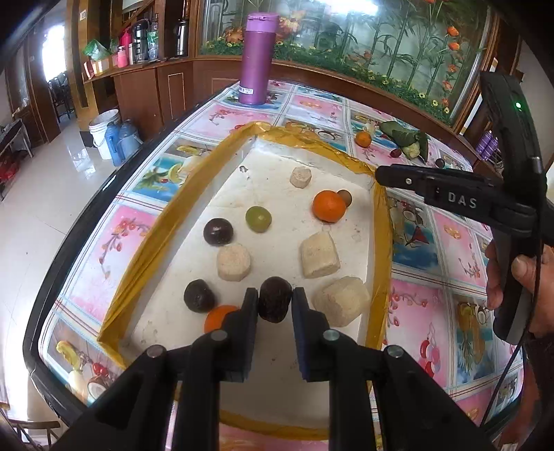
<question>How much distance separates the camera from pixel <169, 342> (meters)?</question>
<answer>I'd say 0.139 m.</answer>
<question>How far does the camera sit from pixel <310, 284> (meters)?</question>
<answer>0.186 m from the camera.</answer>
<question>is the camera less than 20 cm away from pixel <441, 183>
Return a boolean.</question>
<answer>true</answer>
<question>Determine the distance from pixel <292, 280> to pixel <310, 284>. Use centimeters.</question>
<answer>approx 1.7 cm</answer>
